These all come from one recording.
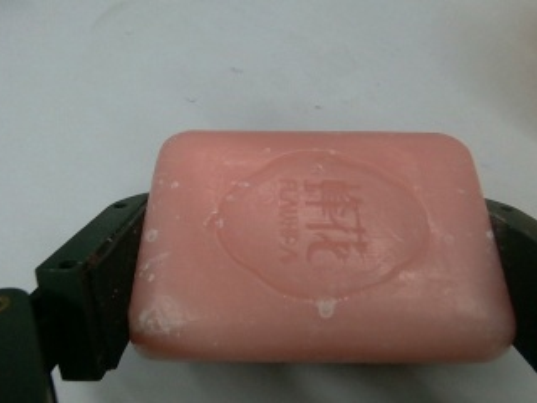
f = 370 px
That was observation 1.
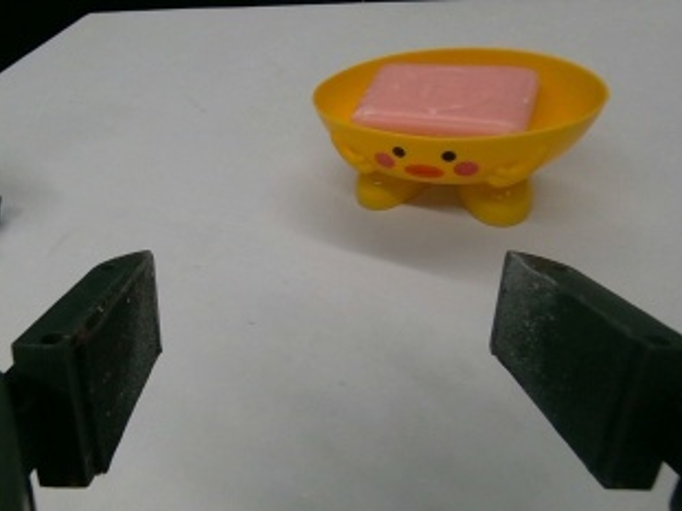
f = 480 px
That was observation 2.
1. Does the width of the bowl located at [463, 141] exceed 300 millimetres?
No.
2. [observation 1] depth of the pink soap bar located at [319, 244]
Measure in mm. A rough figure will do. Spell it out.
Seventy millimetres.
